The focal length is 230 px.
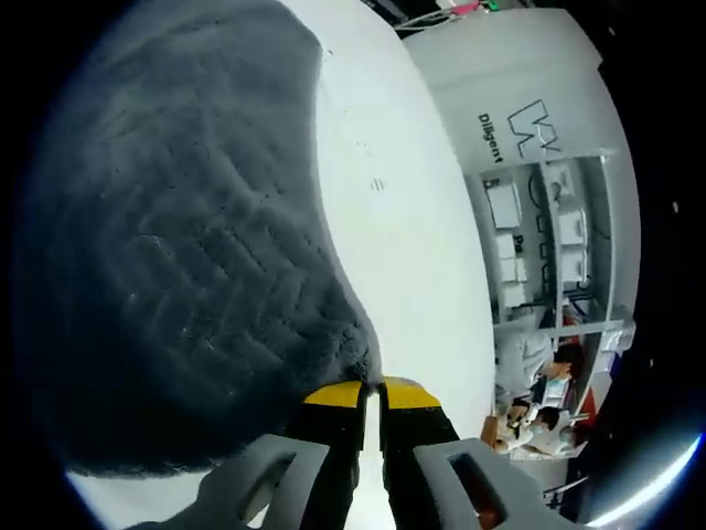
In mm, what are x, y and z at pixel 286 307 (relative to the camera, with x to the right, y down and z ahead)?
(-40, 16, 112)

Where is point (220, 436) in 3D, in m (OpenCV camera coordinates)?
(-0.069, 0.076, 0.074)

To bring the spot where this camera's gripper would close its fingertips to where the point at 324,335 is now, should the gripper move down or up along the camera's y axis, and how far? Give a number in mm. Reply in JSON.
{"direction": "up", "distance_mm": 25}

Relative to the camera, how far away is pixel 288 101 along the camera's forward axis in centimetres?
13.2

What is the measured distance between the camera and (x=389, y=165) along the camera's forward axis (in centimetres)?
27.1

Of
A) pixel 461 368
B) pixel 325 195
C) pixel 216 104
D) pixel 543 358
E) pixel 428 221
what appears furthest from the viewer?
pixel 543 358

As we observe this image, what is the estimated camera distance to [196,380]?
7.5 cm

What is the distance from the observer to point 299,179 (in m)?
0.139

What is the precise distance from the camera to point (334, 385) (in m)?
0.096

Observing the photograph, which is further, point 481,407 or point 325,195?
point 481,407

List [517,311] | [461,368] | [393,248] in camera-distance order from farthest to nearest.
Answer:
[517,311] → [461,368] → [393,248]

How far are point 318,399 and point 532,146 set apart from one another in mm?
2521

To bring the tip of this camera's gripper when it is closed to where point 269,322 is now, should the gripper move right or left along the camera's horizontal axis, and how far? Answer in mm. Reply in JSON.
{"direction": "left", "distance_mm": 58}

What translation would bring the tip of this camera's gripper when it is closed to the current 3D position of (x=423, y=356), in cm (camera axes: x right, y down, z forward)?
(6.2, 5.0, 15.7)

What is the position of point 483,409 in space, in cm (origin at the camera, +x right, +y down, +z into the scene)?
(43.3, 49.6, 68.1)

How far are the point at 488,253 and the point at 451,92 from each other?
169.9 centimetres

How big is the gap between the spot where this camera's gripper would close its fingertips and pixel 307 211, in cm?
10.7

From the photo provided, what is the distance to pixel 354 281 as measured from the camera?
194 millimetres

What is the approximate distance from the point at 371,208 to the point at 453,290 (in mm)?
264

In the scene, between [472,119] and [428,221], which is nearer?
[428,221]

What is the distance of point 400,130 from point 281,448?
0.399 m

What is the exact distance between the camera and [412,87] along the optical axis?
43.9cm

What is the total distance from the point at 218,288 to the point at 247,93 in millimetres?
129

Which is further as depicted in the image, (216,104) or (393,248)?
(393,248)

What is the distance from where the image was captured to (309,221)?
13.7cm

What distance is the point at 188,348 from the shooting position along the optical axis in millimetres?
76

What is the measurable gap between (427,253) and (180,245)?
0.300m
